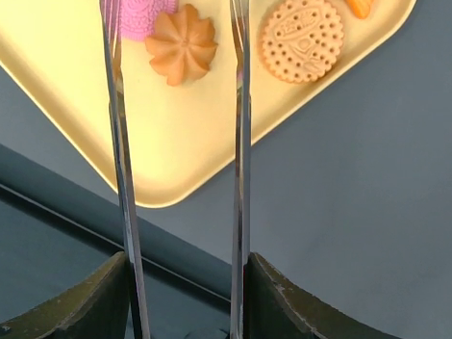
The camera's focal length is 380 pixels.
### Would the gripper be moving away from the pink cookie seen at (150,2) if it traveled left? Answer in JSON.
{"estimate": false}

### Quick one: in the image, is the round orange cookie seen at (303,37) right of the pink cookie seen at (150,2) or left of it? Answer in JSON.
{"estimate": "right"}

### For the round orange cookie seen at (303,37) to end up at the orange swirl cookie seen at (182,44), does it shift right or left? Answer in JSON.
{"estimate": "left"}

